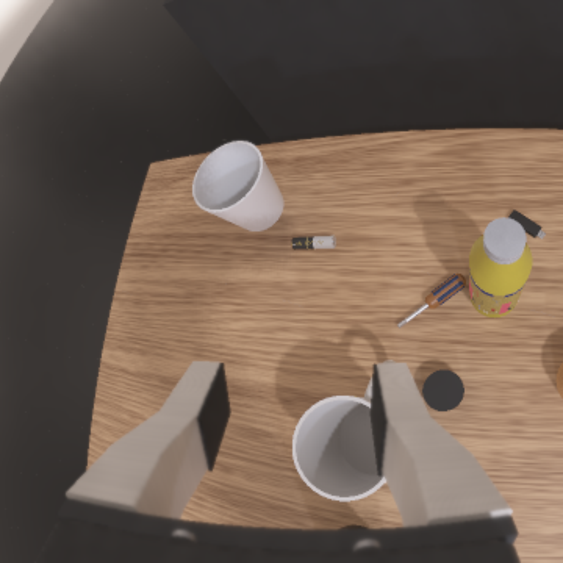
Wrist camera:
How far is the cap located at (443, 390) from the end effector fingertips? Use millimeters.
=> Approximately 261 mm.
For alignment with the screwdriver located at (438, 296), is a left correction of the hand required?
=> No.
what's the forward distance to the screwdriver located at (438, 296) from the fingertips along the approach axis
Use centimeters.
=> Approximately 25.4 cm.
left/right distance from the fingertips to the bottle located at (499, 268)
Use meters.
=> Right 0.132 m.
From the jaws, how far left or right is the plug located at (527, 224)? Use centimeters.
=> Right 21.6 cm.
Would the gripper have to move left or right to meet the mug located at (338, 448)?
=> Right.
